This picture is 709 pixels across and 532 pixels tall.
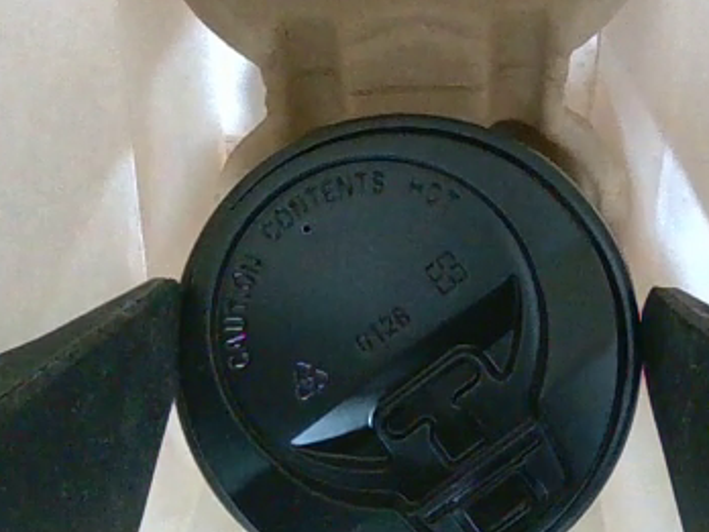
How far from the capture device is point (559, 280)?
0.13 m

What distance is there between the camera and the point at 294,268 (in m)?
0.14

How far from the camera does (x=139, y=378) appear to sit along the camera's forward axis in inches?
5.12

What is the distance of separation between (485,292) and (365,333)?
0.02 meters

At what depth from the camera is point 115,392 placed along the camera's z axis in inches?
4.76

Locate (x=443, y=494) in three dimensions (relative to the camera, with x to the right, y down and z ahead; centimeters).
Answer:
(1.5, 3.8, 13.5)

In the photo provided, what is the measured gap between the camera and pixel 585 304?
131 mm

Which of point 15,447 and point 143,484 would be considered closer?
point 15,447

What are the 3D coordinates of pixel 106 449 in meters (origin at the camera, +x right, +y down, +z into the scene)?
(-0.035, 0.026, 0.118)

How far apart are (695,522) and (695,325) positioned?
3.0 cm

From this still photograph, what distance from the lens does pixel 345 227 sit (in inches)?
5.44

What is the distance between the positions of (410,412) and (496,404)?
0.047 feet

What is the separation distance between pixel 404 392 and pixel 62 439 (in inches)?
2.16

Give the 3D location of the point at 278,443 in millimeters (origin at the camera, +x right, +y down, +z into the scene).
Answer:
(-12, 29, 139)

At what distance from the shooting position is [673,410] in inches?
5.08

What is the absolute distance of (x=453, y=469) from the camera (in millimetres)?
135

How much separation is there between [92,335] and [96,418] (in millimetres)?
11

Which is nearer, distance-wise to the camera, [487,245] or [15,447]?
[15,447]

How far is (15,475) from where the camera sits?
0.306ft
